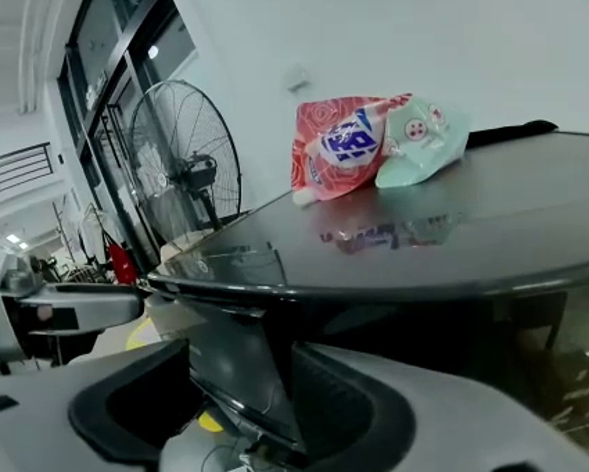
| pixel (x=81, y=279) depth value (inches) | 76 |
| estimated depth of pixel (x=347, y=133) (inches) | 9 |
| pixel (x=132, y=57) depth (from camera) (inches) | 47 |
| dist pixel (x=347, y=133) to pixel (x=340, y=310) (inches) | 8 |
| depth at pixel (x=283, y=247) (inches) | 6 |
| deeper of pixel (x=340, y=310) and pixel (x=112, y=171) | pixel (x=112, y=171) |
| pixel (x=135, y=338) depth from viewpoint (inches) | 22 |
